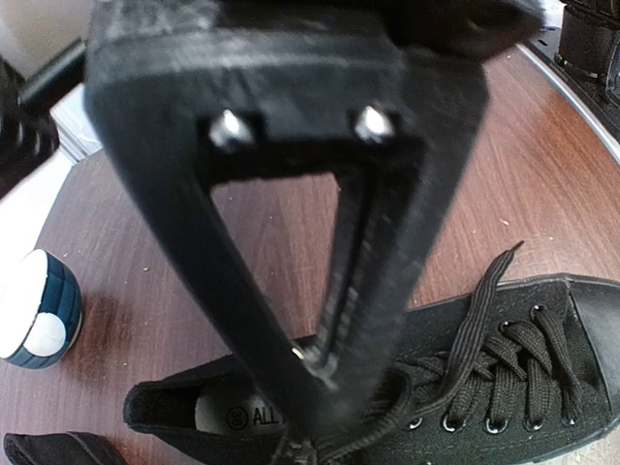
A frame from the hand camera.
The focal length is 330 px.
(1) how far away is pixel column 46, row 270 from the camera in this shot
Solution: 20.8 cm
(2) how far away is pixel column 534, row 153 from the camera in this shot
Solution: 20.3 cm
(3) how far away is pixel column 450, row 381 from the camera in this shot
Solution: 10.6 cm
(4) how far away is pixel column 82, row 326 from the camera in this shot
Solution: 24.9 cm
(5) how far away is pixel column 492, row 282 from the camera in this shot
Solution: 13.4 cm
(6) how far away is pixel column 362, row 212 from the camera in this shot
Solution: 6.7 cm
